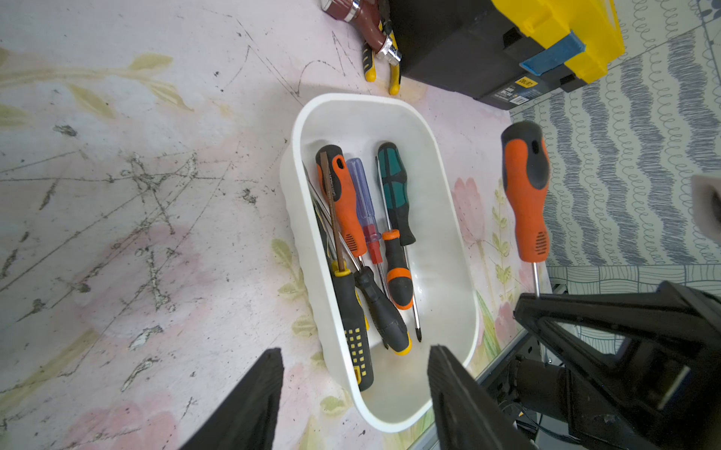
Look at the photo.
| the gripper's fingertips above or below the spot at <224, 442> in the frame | above |
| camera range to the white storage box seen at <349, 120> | 9.6 inches |
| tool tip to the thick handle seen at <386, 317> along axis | 4.4 inches |
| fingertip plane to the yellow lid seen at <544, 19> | 10.7 inches |
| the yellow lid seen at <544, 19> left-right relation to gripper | right |
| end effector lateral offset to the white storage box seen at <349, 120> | 0.2 inches to the left |
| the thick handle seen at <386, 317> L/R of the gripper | right |
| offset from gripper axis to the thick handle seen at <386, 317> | 1.2 inches to the right, 3.8 inches down |
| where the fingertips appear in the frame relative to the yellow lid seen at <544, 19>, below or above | below |
